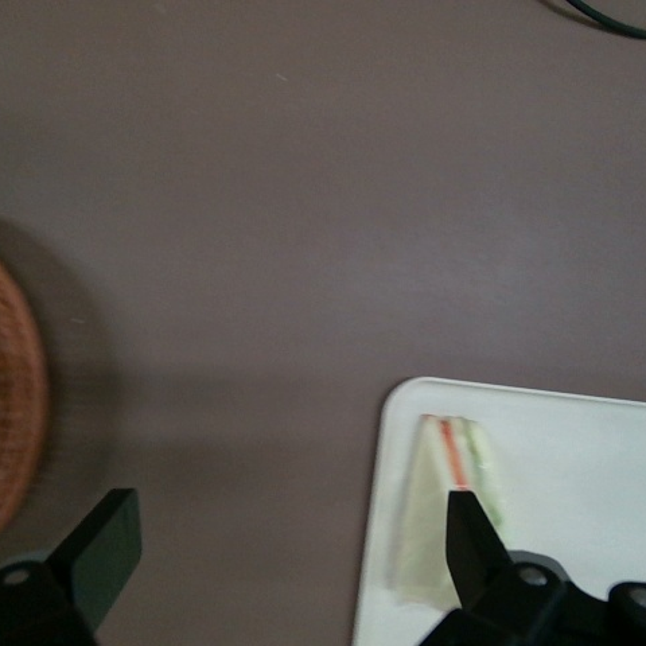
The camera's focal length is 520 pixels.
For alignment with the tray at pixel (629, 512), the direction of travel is right.
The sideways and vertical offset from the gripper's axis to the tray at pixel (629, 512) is 0.257 metres right and 0.142 metres down.
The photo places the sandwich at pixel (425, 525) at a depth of 0.419 metres.
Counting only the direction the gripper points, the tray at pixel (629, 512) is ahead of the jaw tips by 0.246 metres.
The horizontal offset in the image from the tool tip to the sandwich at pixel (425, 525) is 0.086 metres right.
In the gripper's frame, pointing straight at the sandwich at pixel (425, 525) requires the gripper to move down.
